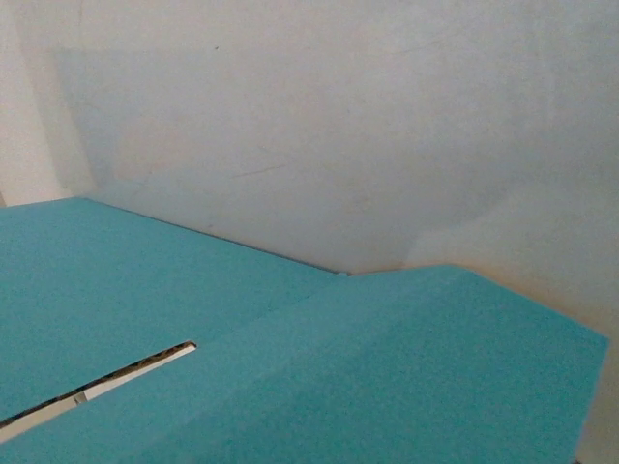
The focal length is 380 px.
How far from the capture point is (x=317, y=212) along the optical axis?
0.331ft

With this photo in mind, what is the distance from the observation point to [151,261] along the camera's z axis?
0.120 meters

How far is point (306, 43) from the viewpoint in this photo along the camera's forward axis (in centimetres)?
8.6

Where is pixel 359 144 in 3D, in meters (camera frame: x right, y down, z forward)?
(0.012, -0.020, 0.085)

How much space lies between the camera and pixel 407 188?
0.080 m

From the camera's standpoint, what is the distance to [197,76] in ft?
0.383

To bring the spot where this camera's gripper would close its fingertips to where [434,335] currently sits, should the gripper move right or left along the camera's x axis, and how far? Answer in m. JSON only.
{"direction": "right", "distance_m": 0.018}

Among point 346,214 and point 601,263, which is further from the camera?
point 346,214

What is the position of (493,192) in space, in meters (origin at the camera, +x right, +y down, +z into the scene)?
(0.034, -0.007, 0.069)

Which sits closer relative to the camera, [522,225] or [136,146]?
[522,225]

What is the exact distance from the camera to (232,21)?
99mm

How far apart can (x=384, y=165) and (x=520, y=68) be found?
31mm

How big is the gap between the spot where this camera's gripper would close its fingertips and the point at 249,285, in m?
0.027

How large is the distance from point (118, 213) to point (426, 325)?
0.169 meters

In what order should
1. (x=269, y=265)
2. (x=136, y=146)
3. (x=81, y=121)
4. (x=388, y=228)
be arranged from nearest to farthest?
(x=388, y=228)
(x=269, y=265)
(x=136, y=146)
(x=81, y=121)

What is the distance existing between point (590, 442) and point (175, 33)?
0.480 feet

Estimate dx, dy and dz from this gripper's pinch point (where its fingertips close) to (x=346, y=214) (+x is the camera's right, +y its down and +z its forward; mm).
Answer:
(8, -38, 0)

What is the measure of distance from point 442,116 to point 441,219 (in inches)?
0.81

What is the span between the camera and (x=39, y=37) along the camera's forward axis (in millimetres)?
196

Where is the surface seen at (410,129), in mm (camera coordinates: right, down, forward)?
(21, -21, 76)

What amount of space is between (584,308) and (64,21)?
0.218m

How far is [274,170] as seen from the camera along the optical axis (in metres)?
0.107

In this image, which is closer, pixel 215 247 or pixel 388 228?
pixel 388 228

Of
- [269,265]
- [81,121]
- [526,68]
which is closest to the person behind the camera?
[526,68]

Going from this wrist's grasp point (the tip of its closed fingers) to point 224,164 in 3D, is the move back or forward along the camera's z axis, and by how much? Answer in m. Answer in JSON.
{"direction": "forward", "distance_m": 0.028}

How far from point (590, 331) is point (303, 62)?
7.9cm

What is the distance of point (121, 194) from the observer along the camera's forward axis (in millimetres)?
188
